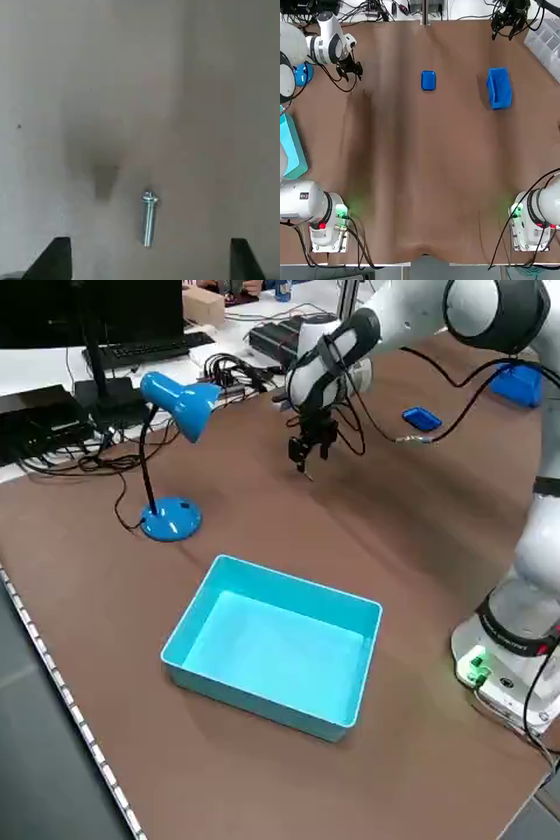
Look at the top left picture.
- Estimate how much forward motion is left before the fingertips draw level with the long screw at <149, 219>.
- About 3.0 cm.
